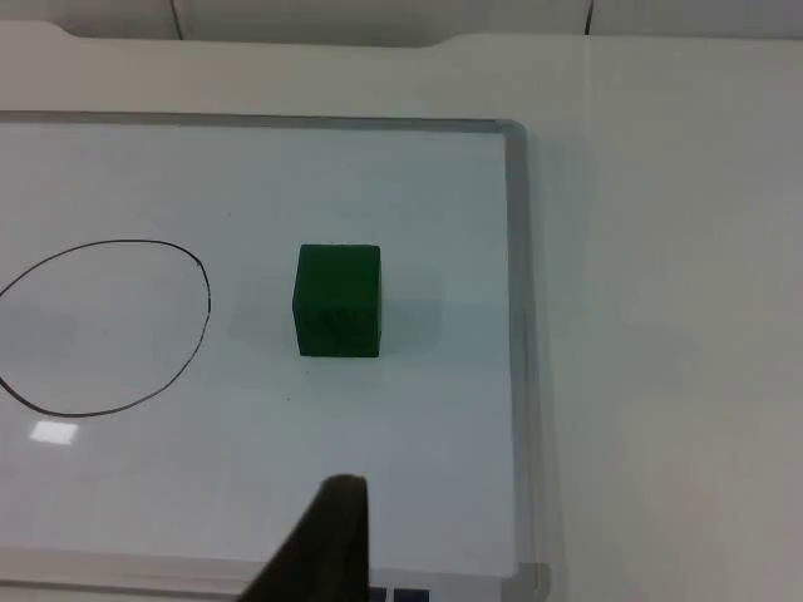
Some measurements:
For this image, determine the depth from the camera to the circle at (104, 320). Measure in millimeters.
500 mm from the camera.
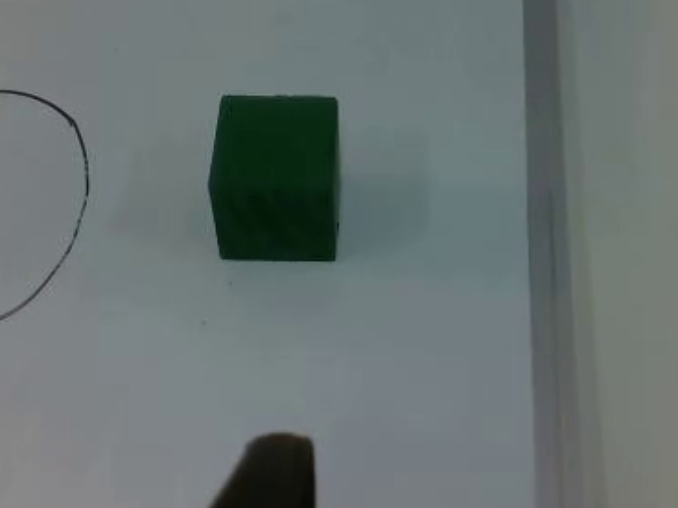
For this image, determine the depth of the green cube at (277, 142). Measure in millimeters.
446 mm from the camera.
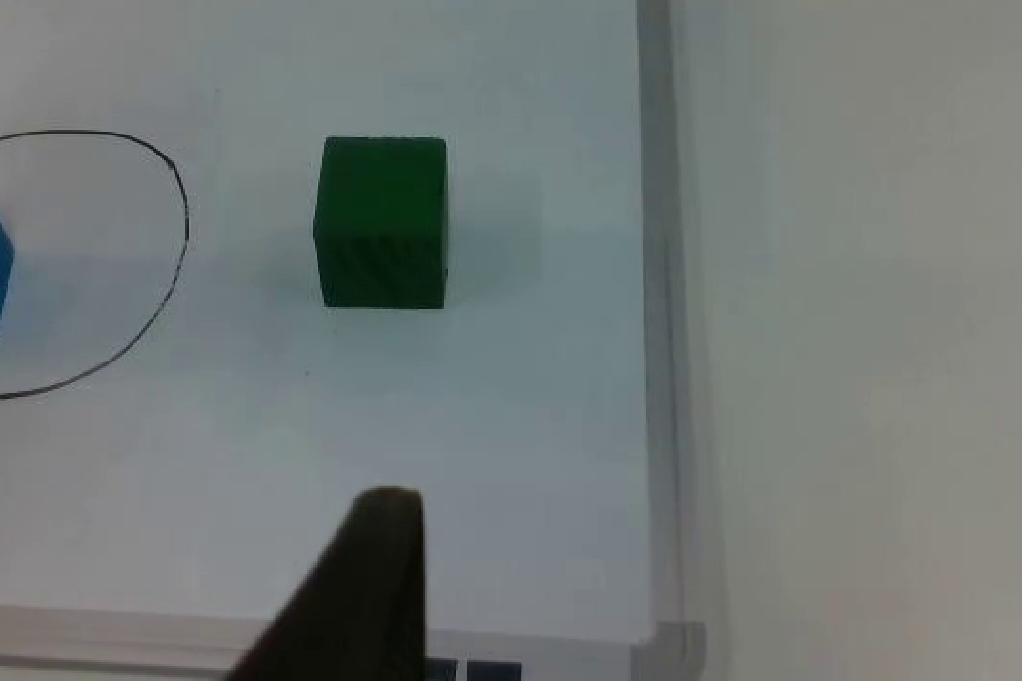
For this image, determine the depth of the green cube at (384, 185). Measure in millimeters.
446 mm from the camera.
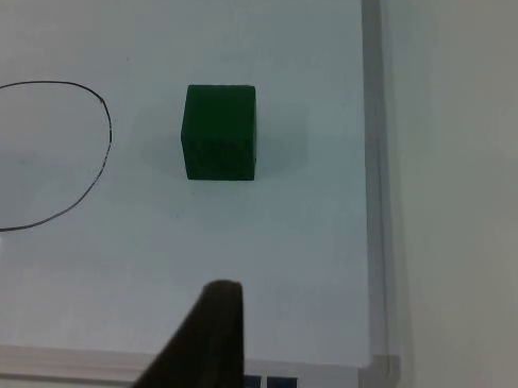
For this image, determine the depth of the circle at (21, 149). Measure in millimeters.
500 mm from the camera.
